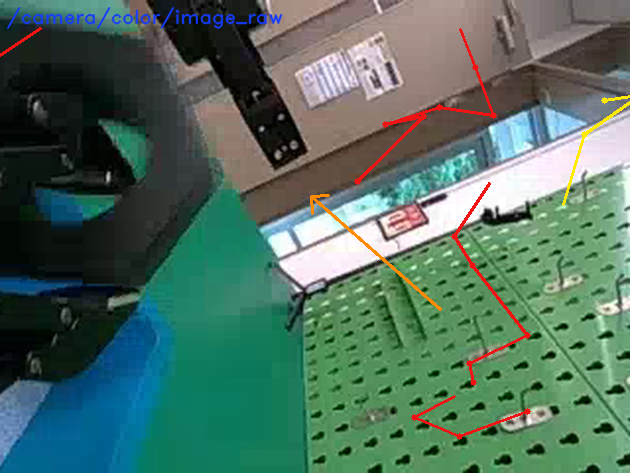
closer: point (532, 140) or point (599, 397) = point (599, 397)
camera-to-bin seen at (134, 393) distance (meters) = 0.289
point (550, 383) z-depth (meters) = 0.699
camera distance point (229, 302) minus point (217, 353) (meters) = 0.137
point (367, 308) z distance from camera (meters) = 1.062
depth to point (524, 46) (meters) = 2.654
